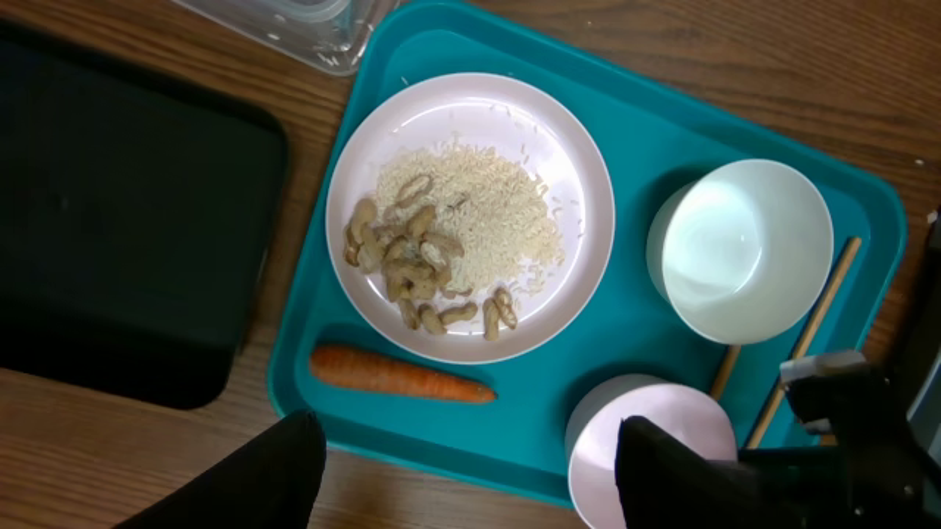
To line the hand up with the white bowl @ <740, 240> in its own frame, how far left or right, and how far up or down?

19.6 centimetres to the right, 6.4 centimetres down

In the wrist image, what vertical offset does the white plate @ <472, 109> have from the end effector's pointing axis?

2.7 centimetres up

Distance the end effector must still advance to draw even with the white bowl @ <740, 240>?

About 25.0 centimetres

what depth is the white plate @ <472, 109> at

About 30.8 centimetres

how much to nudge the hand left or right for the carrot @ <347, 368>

7.9 centimetres to the left

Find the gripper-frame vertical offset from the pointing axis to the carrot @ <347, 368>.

12.1 centimetres down

